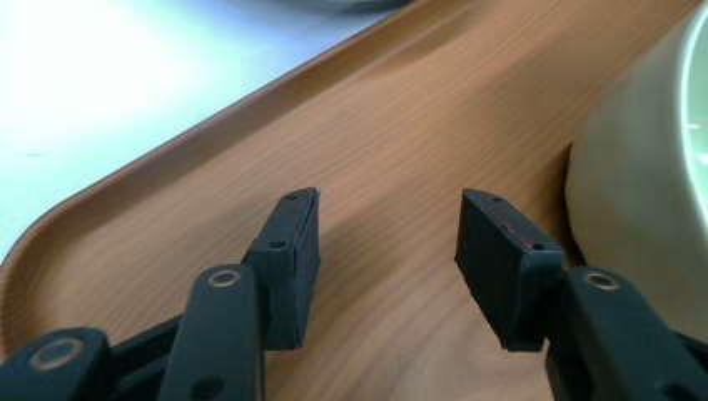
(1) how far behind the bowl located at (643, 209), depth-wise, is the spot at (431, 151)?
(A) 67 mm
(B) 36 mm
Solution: (A) 67 mm
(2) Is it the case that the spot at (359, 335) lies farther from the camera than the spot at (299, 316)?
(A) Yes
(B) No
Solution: (A) Yes
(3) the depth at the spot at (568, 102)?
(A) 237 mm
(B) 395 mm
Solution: (A) 237 mm
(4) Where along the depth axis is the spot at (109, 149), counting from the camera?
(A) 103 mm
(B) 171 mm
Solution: (B) 171 mm
